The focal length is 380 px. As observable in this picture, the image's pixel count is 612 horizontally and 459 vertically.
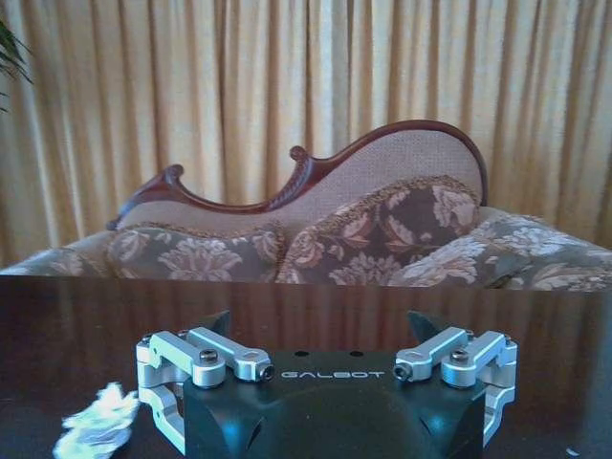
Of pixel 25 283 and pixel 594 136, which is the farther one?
pixel 594 136

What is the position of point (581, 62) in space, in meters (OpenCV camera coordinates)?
(1.486, -0.901, 1.983)

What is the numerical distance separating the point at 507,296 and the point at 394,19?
197.2 centimetres

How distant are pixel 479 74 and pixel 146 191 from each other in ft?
6.00

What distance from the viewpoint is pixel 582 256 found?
0.90 metres

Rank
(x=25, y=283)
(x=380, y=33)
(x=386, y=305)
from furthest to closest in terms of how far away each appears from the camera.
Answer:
(x=380, y=33) → (x=25, y=283) → (x=386, y=305)

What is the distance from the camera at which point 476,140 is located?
81.73 inches

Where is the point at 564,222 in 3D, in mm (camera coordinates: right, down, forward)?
(1527, -53, 2168)

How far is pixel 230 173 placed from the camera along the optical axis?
2.23 meters

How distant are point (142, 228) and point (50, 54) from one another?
1.42 metres

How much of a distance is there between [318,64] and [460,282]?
1485mm

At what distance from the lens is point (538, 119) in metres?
2.07

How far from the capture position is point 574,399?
277 millimetres

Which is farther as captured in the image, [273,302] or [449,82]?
[449,82]

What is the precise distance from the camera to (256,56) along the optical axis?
205.8 cm

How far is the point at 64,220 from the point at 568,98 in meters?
3.01

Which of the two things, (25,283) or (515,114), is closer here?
(25,283)

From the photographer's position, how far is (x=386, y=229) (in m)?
1.38

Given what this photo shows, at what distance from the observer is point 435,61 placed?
2.03 meters

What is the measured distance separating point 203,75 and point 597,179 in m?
2.30

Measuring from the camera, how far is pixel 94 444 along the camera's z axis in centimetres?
22.1

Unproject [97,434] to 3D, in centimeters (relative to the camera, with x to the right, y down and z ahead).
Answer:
(-12.4, 12.2, 22.3)

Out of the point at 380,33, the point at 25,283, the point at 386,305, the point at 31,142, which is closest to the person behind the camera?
the point at 386,305
